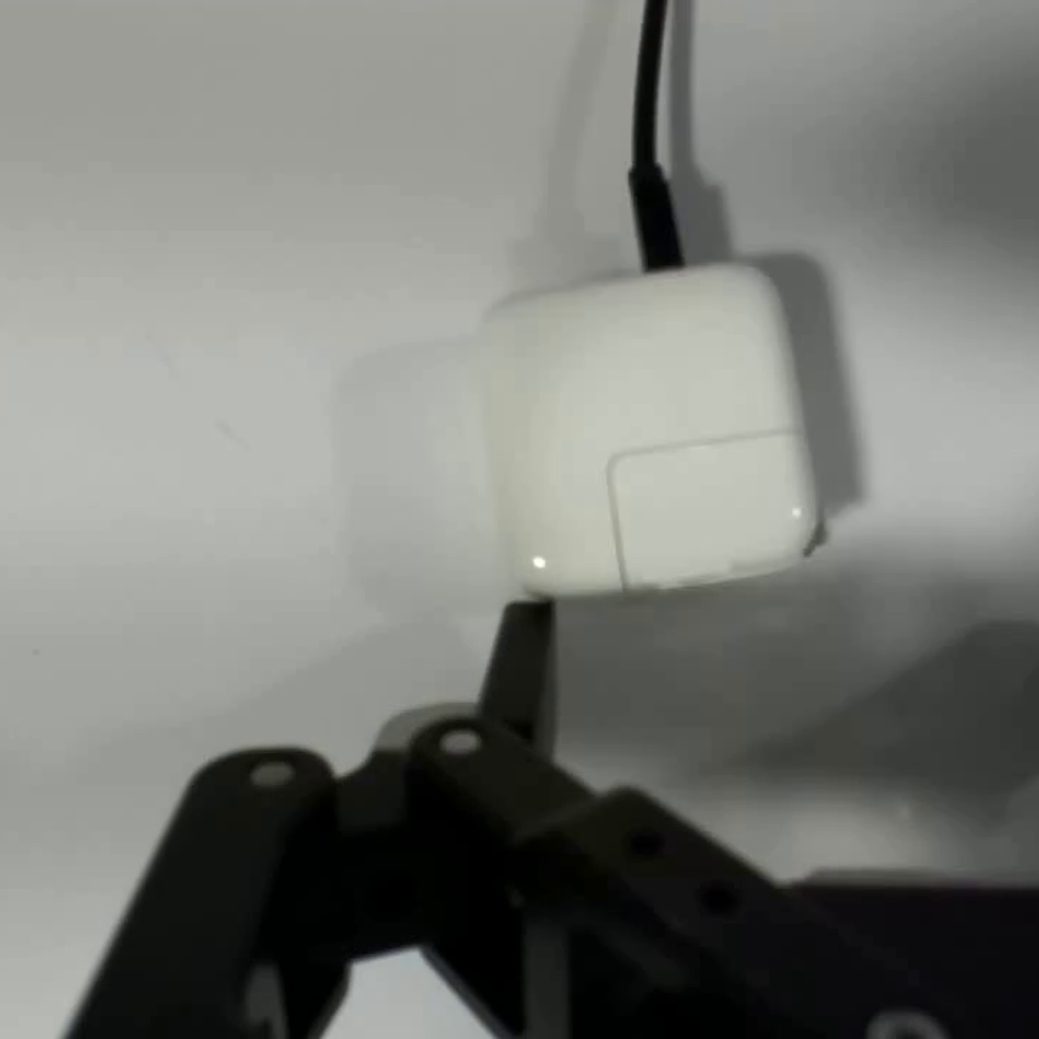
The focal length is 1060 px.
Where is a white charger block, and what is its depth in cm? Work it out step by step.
Pixel: (637, 370)
Edge pixels: (620, 280), (670, 586)
Apparent size = sqrt((670 - 620)^2 + (586 - 280)^2) = 310 px
Real size ≈ 4.5 cm
Distance from the camera = focal length * real size / apparent size = 1060 * 4.5 / 310 = 15.4 cm
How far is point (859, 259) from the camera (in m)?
0.18
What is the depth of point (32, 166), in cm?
18.3
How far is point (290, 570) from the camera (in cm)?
17.4
